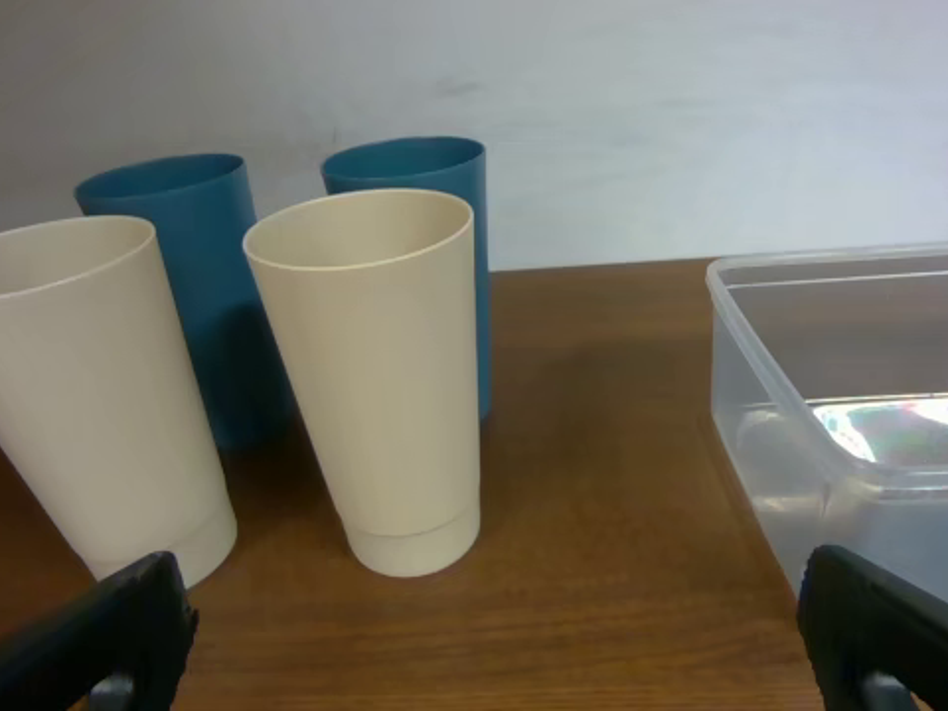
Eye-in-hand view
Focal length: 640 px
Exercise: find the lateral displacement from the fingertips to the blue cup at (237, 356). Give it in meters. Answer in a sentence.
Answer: To line the gripper up with the blue cup at (237, 356), it needs to move 0.156 m left.
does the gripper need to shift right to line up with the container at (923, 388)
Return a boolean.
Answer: true
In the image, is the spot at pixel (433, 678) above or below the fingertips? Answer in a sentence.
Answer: In the image, the spot at pixel (433, 678) is below the fingertips.
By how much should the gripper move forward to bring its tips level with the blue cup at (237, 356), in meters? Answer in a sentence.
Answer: The fingertips would draw even with the blue cup at (237, 356) after a forward move of 0.268 m.
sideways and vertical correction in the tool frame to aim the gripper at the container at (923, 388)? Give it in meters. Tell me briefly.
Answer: Go 0.261 m right and 0.118 m down.
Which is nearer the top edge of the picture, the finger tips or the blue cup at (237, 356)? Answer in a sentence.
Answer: The blue cup at (237, 356) is nearer the top of the picture than the finger tips.
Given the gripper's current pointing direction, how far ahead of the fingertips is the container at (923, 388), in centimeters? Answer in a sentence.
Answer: Measured along the approach axis, the fingertips are short of the container at (923, 388) by 27.5 cm.
